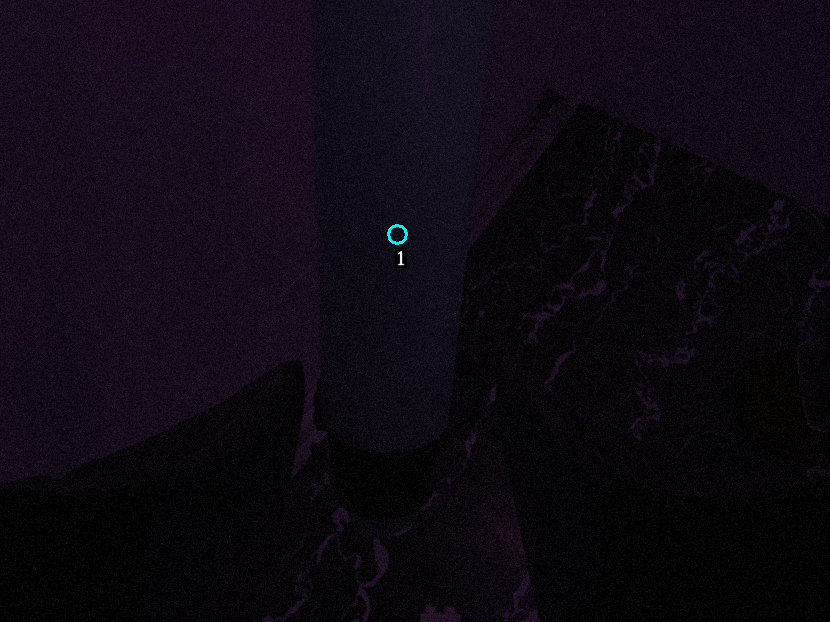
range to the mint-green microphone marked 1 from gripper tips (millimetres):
59
